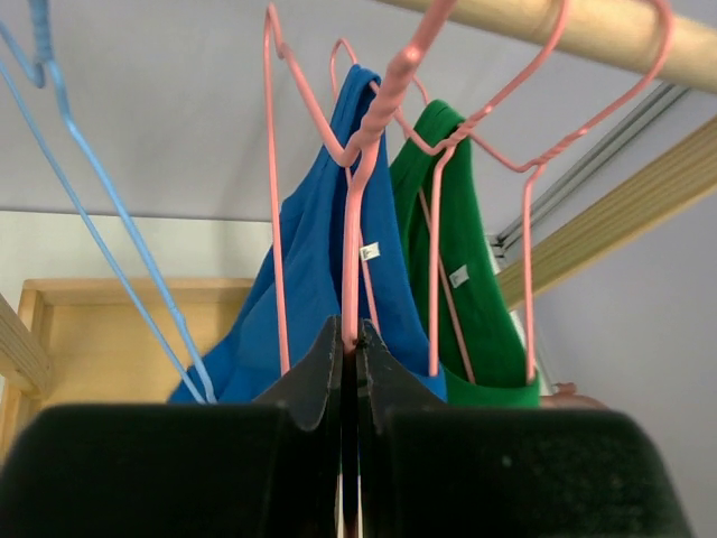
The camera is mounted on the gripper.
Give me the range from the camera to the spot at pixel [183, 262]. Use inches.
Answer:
26.5
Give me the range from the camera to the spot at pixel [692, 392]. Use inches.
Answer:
25.7
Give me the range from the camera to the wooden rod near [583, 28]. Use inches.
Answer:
7.3
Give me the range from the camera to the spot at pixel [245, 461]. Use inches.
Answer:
1.2
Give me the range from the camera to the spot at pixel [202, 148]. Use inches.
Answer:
23.3
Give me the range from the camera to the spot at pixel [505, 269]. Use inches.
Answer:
20.9
